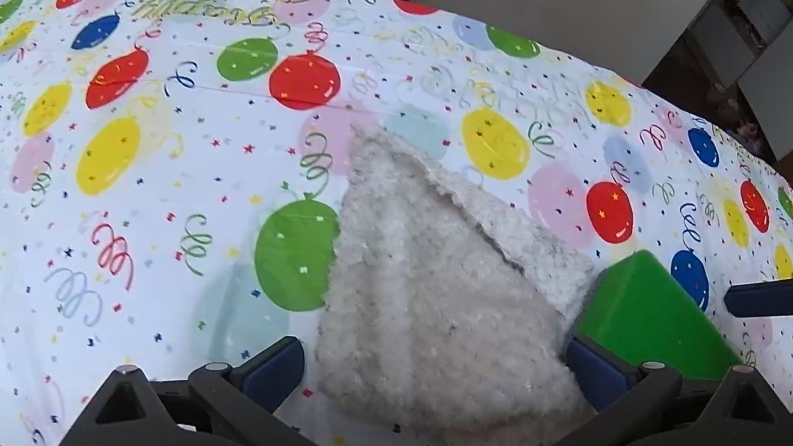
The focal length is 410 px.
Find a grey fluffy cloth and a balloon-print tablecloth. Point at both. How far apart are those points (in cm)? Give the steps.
Grey fluffy cloth: at (435, 282), depth ≈ 15.2 cm
Balloon-print tablecloth: at (164, 216), depth ≈ 15.6 cm
Difference in the image plane ≈ 12.4 cm
Depth difference = 15.6 − 15.2 = 0.4 cm
Distance = √(difference in the image plane² + depth difference²) = √(12.4² + 0.4²) = 12.4 cm
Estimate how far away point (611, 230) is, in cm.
21.7
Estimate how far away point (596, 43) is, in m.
0.948
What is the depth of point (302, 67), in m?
0.211
